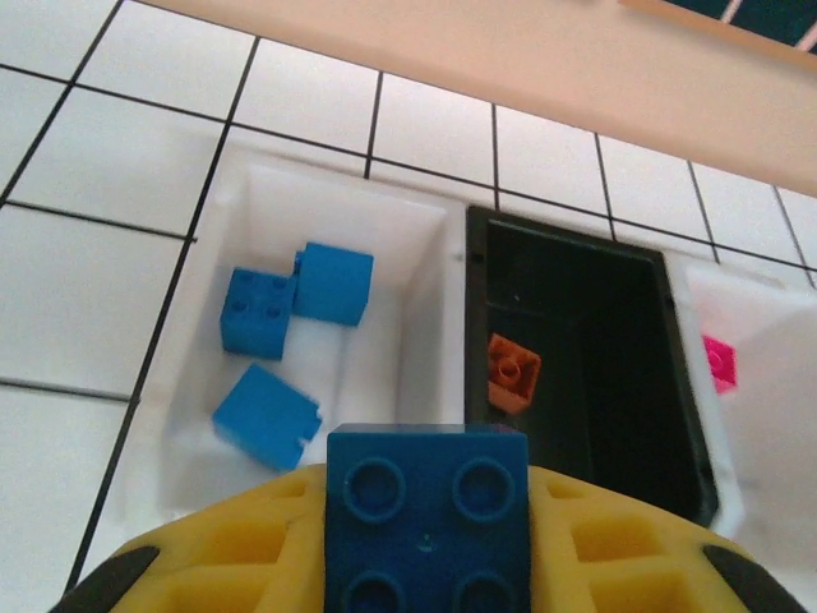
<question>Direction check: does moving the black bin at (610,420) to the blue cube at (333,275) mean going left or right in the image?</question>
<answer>left</answer>
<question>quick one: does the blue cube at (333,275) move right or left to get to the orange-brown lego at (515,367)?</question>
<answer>right</answer>
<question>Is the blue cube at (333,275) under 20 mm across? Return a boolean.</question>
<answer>false</answer>
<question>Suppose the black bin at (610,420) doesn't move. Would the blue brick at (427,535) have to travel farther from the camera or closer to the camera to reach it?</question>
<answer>farther</answer>
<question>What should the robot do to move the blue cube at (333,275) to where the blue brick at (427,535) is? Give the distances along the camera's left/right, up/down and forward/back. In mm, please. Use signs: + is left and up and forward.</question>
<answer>[-42, -50, -205]</answer>
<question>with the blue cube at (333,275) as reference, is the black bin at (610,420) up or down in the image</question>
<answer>down</answer>
